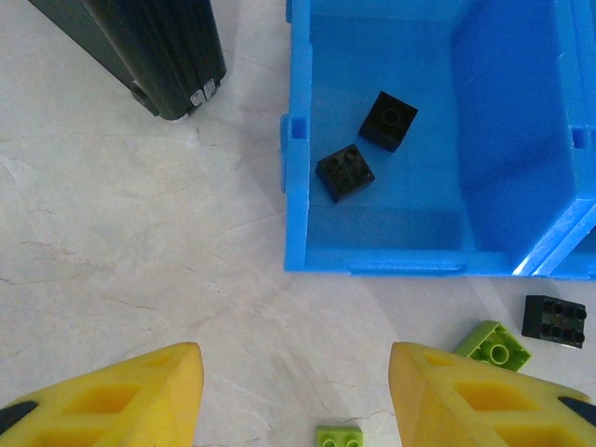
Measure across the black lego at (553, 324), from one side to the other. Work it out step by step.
Real size ≈ 3.0 cm
Edge pixels: (550, 341), (559, 299)
Size in pixels = √((559 - 550)² + (341 - 299)²) = 43 px
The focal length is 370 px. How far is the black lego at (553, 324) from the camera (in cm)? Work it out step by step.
Depth = focal length × real size / size in pixels = 370 × 3.0 / 43 = 25.8 cm
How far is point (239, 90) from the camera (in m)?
0.30
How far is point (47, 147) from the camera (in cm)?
28.7
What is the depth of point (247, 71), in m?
0.30
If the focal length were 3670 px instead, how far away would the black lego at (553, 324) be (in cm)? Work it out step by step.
Depth = focal length × real size / size in pixels = 3670 × 3.0 / 43 = 256.0 cm
